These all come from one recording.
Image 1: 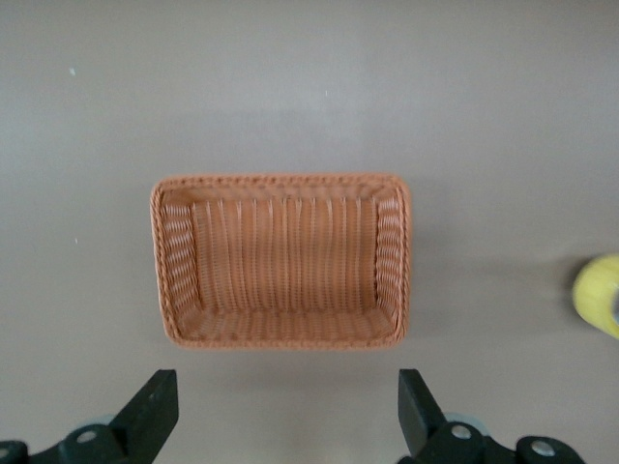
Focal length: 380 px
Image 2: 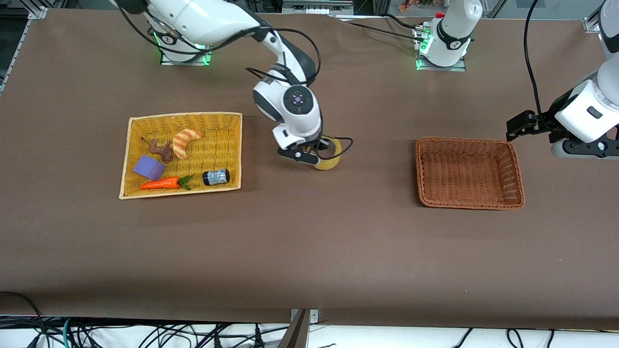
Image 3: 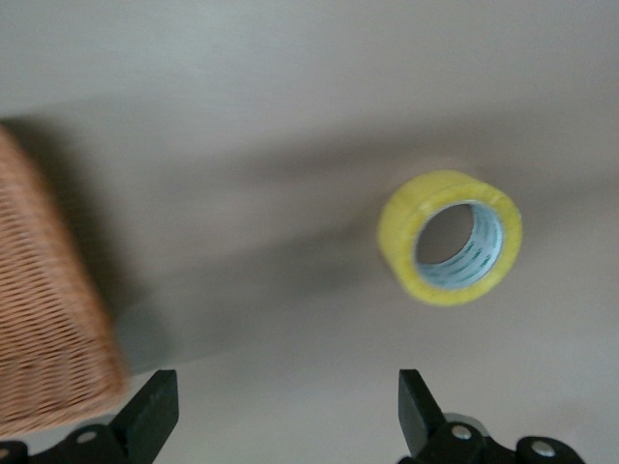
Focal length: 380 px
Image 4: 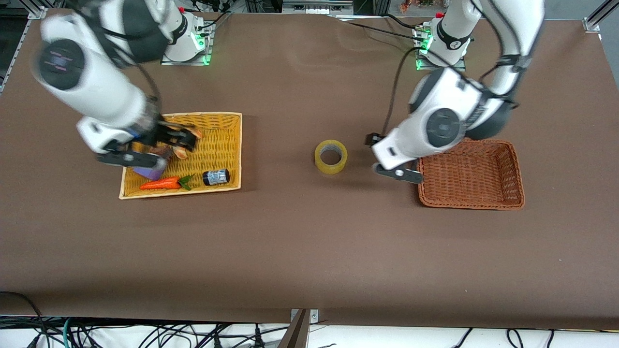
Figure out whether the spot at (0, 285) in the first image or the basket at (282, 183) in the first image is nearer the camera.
basket at (282, 183) in the first image
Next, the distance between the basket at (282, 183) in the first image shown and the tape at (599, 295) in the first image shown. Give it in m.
0.45
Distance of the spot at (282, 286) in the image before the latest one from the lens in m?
0.35
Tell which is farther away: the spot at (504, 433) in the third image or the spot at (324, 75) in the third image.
spot at (504, 433) in the third image
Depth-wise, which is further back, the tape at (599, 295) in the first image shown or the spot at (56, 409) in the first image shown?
spot at (56, 409) in the first image shown
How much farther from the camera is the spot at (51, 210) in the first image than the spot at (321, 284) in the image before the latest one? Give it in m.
0.20
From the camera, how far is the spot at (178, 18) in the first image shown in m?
0.50
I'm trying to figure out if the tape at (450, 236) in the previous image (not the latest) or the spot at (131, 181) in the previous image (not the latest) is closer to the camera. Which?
spot at (131, 181) in the previous image (not the latest)
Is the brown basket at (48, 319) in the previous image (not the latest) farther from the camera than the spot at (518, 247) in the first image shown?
no
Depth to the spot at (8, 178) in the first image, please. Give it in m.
0.54
